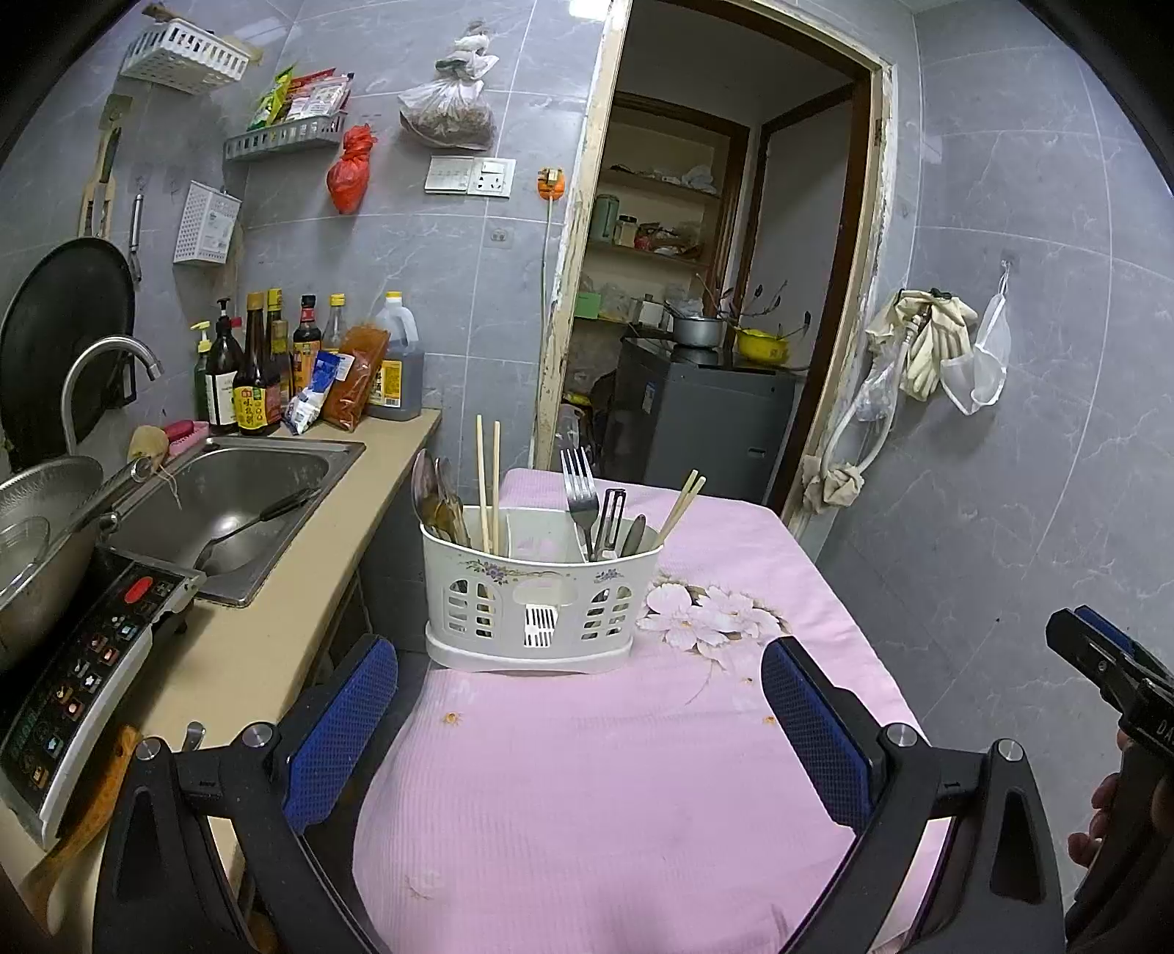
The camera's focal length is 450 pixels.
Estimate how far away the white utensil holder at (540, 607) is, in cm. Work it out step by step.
Actual size ~ 17.4 cm
Edges: (426, 587), (645, 590)
Size in the image = sqrt((645 - 426)**2 + (590 - 587)**2) = 219 px
Depth = focal length * actual size / size in the image = 450 * 17.4 / 219 = 35.8 cm
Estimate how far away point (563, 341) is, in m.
0.888
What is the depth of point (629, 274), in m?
2.012
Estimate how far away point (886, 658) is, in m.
0.859
